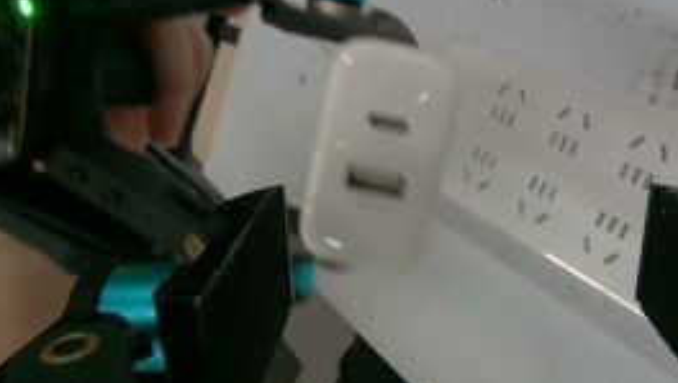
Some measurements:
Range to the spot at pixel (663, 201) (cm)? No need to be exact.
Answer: 10 cm.
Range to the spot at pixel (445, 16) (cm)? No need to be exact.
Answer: 38 cm.
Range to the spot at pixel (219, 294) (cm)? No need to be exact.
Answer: 8 cm.
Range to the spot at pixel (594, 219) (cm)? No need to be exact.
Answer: 26 cm.
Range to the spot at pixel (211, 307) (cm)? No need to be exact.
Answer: 7 cm.
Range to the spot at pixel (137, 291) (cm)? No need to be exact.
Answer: 8 cm.
